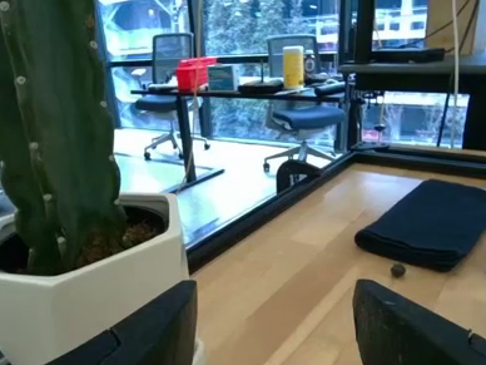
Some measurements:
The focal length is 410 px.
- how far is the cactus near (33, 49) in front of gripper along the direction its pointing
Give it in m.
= 0.117
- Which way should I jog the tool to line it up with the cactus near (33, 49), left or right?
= left
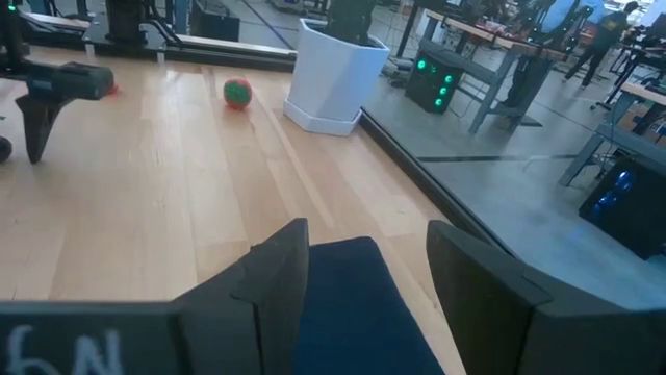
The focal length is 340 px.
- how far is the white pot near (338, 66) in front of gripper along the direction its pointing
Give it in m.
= 0.399
